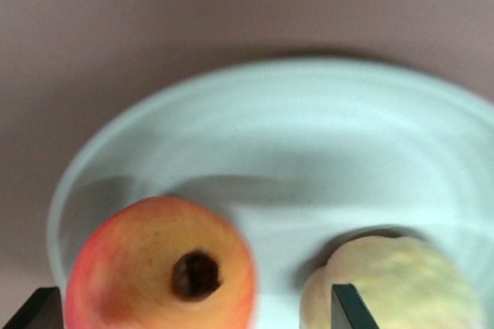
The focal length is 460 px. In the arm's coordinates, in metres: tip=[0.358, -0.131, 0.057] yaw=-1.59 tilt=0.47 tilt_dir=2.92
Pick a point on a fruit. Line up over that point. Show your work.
Fruit: pixel (160, 294)
Going straight down, the gripper lands at: (198, 295)
Offset right in the image ≈ -0.012 m
Offset up in the image ≈ 0.003 m
Image right, in the arm's axes = (cos(yaw), sin(yaw)) = (cos(-1.59), sin(-1.59)) = (-0.019, -1.000)
Image up, in the arm's axes = (-sin(yaw), cos(yaw)) = (1.000, -0.019)
Move = offset right × image right + offset up × image up = -0.012 × (-0.019, -1.000) + 0.003 × (1.000, -0.019) = (0.003, 0.012) m
New position = tip + move = (0.358, -0.131) + (0.003, 0.012) = (0.361, -0.119) m
Distance to move = √(0.003² + 0.012²) = 0.012 m
Already lined up (within 0.02 m)? 0.012 < 0.02, so yes
